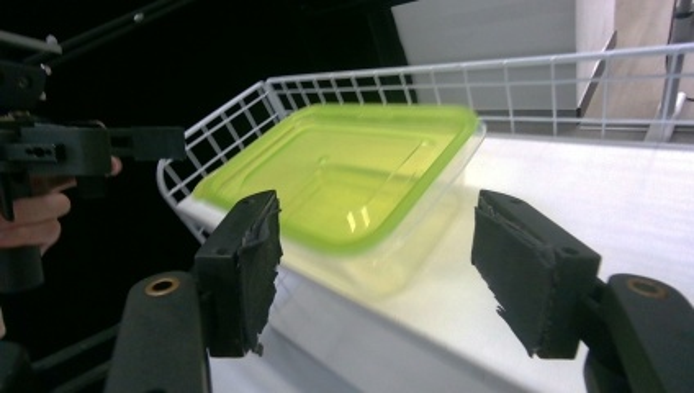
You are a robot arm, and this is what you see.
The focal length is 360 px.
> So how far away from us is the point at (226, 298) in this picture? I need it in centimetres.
Close to 6.9 cm.
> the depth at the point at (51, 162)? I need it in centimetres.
That's 17.9 cm.
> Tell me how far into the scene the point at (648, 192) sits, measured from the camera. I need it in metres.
It's 0.358 m away.
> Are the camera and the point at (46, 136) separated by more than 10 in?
no
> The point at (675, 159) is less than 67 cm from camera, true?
yes
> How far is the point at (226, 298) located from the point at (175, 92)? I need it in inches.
Looks like 50.5 in.
